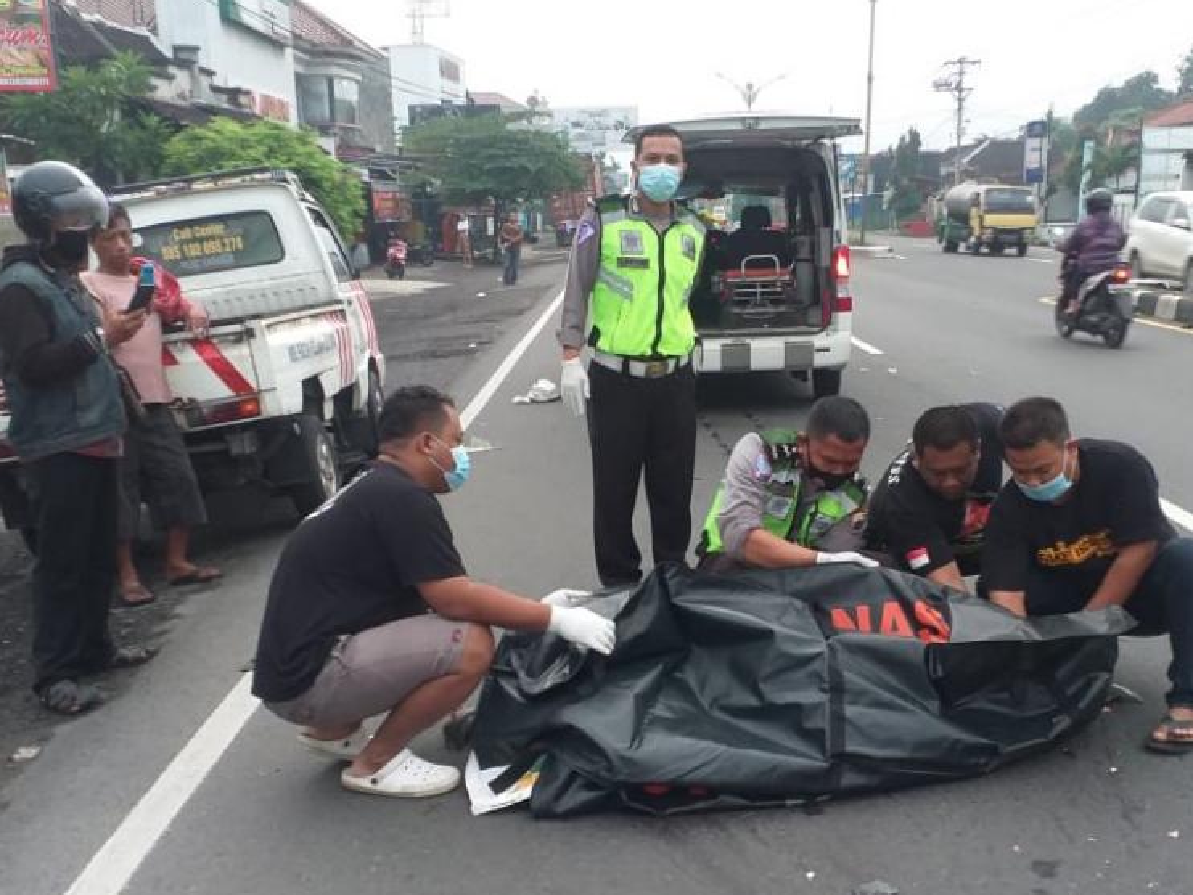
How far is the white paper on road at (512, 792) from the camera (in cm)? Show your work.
Edges: (463, 774), (539, 774)
Actual size ≈ 21.4 cm
Size in pixels = 539 − 463 = 76 px
Focal length ≈ 1300 px
Distance = focal length × actual size ÷ size in pixels = 1300 × 21.4 ÷ 76 = 366.1 cm
